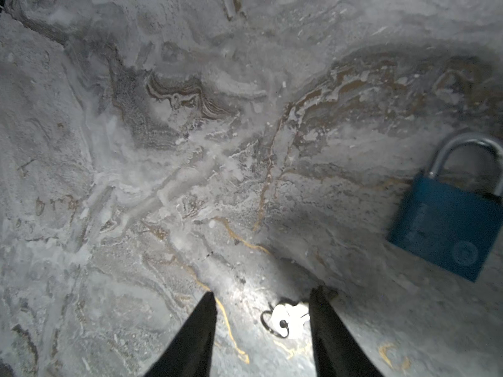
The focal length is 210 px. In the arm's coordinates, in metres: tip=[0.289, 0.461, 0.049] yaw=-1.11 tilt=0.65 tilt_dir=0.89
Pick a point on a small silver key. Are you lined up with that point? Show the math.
Small silver key: pixel (290, 318)
Where the gripper would land, going straight down: (279, 277)
Error right in the image ≈ 0.007 m
Error up in the image ≈ -0.022 m
Image right, in the arm's axes = (cos(yaw), sin(yaw)) = (cos(-1.11), sin(-1.11)) = (0.445, -0.896)
Image up, in the arm's axes = (-sin(yaw), cos(yaw)) = (0.896, 0.445)
Move = error right · image right + error up · image up = 0.007 · (0.445, -0.896) + (-0.022) · (0.896, 0.445) = (-0.017, -0.016) m
Target = tip + move = (0.289, 0.461) + (-0.017, -0.016) = (0.272, 0.445) m
Length of the move = √((-0.017)² + (-0.016)²) = 0.023 m
Lined up (within 0.02 m)? 0.023 ≥ 0.02, so no
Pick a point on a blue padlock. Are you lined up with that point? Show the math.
Blue padlock: pixel (448, 225)
Where the gripper would land, going straight down: (279, 277)
Error right in the image ≈ 0.083 m
Error up in the image ≈ 0.032 m
Image right, in the arm's axes = (cos(yaw), sin(yaw)) = (cos(-1.11), sin(-1.11)) = (0.445, -0.896)
Image up, in the arm's axes = (-sin(yaw), cos(yaw)) = (0.896, 0.445)
Move = error right · image right + error up · image up = 0.083 · (0.445, -0.896) + 0.032 · (0.896, 0.445) = (0.066, -0.060) m
Target = tip + move = (0.289, 0.461) + (0.066, -0.060) = (0.355, 0.401) m
Length of the move = √(0.066² + (-0.060)²) = 0.089 m
Lined up (within 0.02 m)? 0.089 ≥ 0.02, so no
